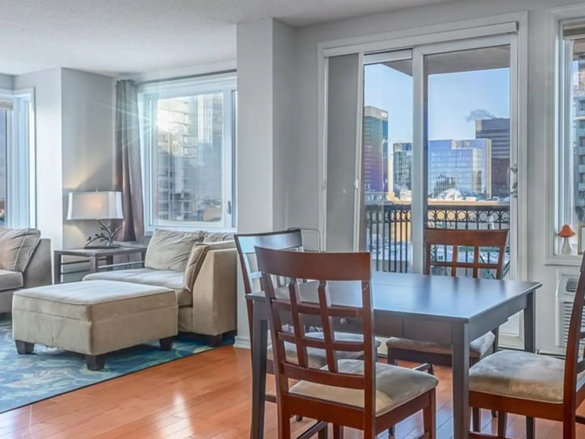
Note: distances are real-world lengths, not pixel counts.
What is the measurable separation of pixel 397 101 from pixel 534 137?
1.08 meters

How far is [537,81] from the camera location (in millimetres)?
3681

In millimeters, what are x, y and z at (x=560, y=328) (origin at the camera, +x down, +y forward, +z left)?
(670, 3594, -1634)

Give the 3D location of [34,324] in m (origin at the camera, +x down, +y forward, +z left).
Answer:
(0.72, 4.69, 1.71)

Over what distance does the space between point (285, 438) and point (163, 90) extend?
207 inches

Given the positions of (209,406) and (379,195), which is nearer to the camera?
(209,406)

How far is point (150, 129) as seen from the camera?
7.04 metres

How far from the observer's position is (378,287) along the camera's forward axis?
2703 millimetres

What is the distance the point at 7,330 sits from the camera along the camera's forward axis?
5.65 metres

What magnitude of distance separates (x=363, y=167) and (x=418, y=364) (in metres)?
1.96

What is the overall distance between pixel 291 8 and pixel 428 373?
9.03 ft

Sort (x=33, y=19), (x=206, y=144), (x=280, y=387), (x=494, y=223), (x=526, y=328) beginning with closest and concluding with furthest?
(x=280, y=387), (x=526, y=328), (x=494, y=223), (x=33, y=19), (x=206, y=144)

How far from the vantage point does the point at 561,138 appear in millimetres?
3627

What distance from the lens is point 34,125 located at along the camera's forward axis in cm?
713

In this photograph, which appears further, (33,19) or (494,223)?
(33,19)

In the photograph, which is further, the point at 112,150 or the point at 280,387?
the point at 112,150

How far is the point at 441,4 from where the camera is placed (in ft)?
13.5

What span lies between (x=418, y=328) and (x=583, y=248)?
6.45ft

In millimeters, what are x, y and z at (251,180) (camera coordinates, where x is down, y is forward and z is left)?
(-293, 4792, 271)

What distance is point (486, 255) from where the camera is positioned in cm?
320

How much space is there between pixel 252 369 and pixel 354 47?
8.64ft

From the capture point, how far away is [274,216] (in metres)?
4.69

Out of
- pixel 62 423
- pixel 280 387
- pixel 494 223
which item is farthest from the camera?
pixel 494 223
